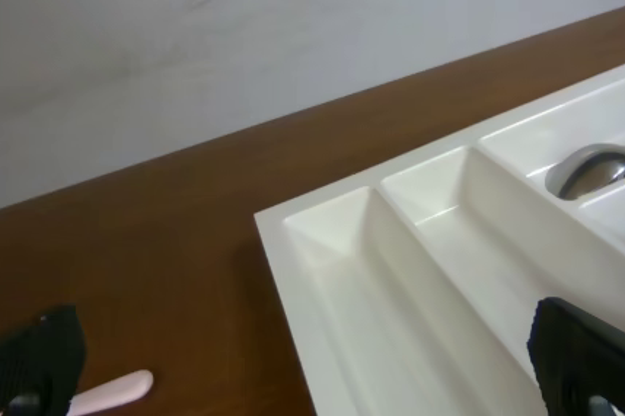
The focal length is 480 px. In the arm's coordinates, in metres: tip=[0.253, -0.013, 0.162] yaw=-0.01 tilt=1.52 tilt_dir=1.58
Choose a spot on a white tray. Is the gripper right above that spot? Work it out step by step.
White tray: pixel (420, 252)
Going straight down, the gripper lands: below the image
Offset right in the image ≈ 0.033 m
Offset up in the image ≈ 0.160 m
Image right, in the arm's axes = (cos(yaw), sin(yaw)) = (cos(-0.01), sin(-0.01)) = (1.000, -0.010)
Image up, in the arm's axes = (-sin(yaw), cos(yaw)) = (0.010, 1.000)
Move = offset right * image right + offset up * image up = 0.033 * (1.000, -0.010) + 0.160 * (0.010, 1.000) = (0.035, 0.160) m
New position = tip + move = (0.253, -0.013) + (0.035, 0.160) = (0.288, 0.147) m
Distance to move = sqrt(0.035^2 + 0.160^2) = 0.164 m
Lined up (within 0.02 m)? 0.164 >= 0.02, so no
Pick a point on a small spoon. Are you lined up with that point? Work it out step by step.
Small spoon: pixel (598, 165)
Going straight down, the gripper lands: below the image
Offset right in the image ≈ 0.179 m
Offset up in the image ≈ 0.239 m
Image right, in the arm's axes = (cos(yaw), sin(yaw)) = (cos(-0.01), sin(-0.01)) = (1.000, -0.010)
Image up, in the arm's axes = (-sin(yaw), cos(yaw)) = (0.010, 1.000)
Move = offset right * image right + offset up * image up = 0.179 * (1.000, -0.010) + 0.239 * (0.010, 1.000) = (0.181, 0.237) m
New position = tip + move = (0.253, -0.013) + (0.181, 0.237) = (0.434, 0.224) m
Distance to move = sqrt(0.181^2 + 0.237^2) = 0.298 m
Lined up (within 0.02 m)? 0.298 >= 0.02, so no
